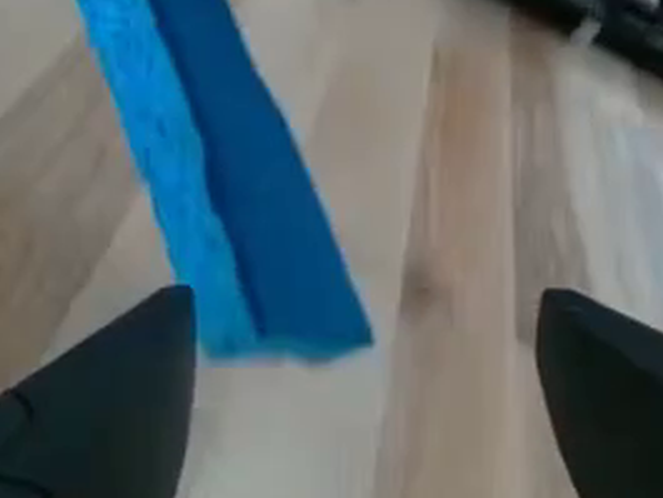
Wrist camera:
* **pixel (128, 351) to the sponge at (203, 103) dist:** 83 mm.
* **depth to pixel (113, 46):** 163 mm.
* **the sponge at (203, 103) depth estimate:** 158 mm.
* **camera depth of pixel (644, 38):** 481 mm.
* **spatial distance pixel (46, 296) to pixel (113, 46):** 78 mm.
* **pixel (53, 143) range from camera:** 245 mm.
* **pixel (128, 351) distance from lens:** 84 mm.
